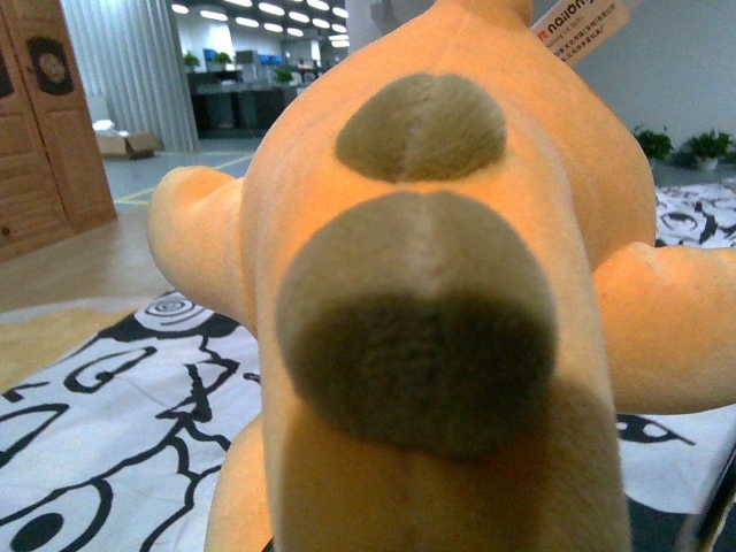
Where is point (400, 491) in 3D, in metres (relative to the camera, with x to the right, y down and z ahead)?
(0.007, 0.044, 0.096)

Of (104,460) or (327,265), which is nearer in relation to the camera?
(327,265)

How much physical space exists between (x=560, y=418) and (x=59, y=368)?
2.042 ft

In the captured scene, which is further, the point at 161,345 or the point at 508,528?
the point at 161,345

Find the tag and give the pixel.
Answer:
[580,25]

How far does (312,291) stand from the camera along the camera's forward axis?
0.102 metres

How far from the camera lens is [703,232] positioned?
94.5 cm

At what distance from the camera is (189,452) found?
0.423 metres

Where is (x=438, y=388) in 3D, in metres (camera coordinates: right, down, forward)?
(0.014, 0.022, 0.094)

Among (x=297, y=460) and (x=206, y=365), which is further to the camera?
(x=206, y=365)

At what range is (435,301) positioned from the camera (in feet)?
0.308

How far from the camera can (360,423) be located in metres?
0.099

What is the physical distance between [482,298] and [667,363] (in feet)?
0.164

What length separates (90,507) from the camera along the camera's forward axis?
0.366 m

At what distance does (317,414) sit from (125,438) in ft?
1.372

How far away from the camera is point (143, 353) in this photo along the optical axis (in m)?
0.581

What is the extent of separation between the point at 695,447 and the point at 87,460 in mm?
547

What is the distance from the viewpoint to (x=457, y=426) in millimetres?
95
